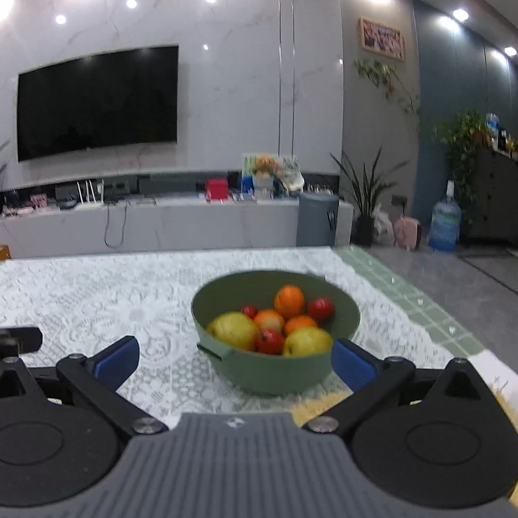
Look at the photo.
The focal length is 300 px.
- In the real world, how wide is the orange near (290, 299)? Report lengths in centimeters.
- The true width of the orange near (290, 299) is 4.2 centimeters.
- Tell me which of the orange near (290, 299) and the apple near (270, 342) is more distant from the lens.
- Between the orange near (290, 299) and the apple near (270, 342), the object deeper in the scene is the orange.
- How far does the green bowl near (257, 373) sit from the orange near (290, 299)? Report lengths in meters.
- The distance separating the orange near (290, 299) and the green bowl near (257, 373) is roughly 0.146 meters.
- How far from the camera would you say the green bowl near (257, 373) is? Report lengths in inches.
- The distance from the camera to the green bowl near (257, 373) is 10.6 inches.
